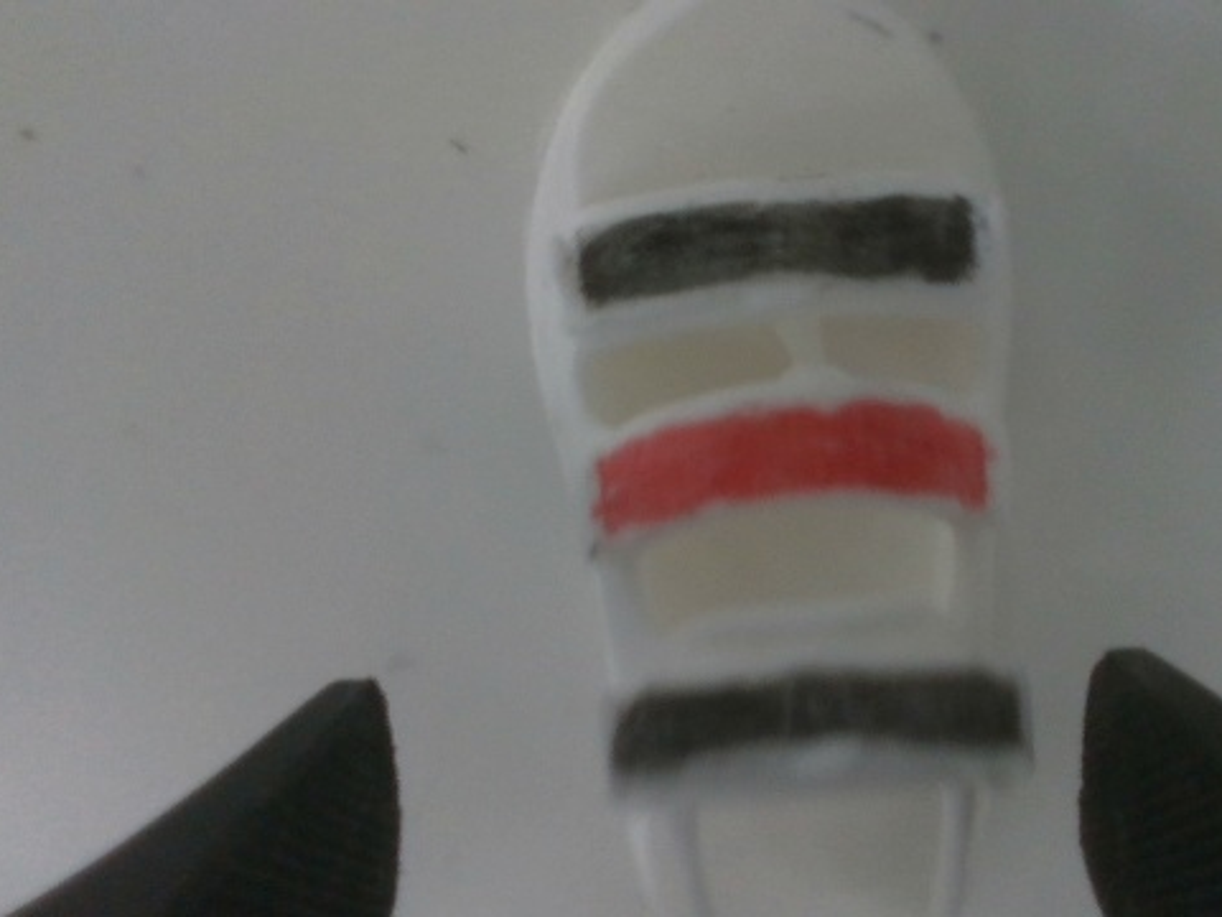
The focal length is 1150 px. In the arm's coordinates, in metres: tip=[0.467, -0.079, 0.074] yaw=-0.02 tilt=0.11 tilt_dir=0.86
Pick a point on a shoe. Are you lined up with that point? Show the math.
Shoe: at (775, 436)
Going straight down, the gripper lands at: (747, 730)
Offset right in the image ≈ 0.004 m
Offset up in the image ≈ 0.030 m
Image right, in the arm's axes = (cos(yaw), sin(yaw)) = (cos(-0.02), sin(-0.02)) = (1.000, -0.020)
Image up, in the arm's axes = (-sin(yaw), cos(yaw)) = (0.020, 1.000)
Move = offset right * image right + offset up * image up = 0.004 * (1.000, -0.020) + 0.030 * (0.020, 1.000) = (0.005, 0.030) m
New position = tip + move = (0.467, -0.079) + (0.005, 0.030) = (0.472, -0.049) m
Distance to move = sqrt(0.005^2 + 0.030^2) = 0.030 m
Lined up (within 0.02 m)? 0.030 >= 0.02, so no
